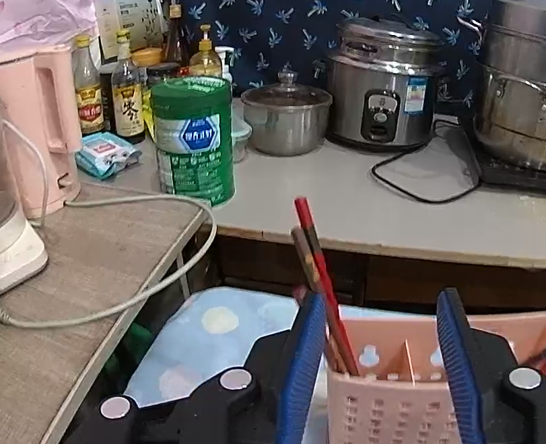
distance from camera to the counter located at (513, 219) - 60.9 centimeters
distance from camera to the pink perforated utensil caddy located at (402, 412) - 26.5 centimeters
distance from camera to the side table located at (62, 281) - 46.6 centimeters
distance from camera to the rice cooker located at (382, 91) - 75.5 centimeters
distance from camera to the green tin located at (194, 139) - 58.9 centimeters
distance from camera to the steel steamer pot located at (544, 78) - 57.0 centimeters
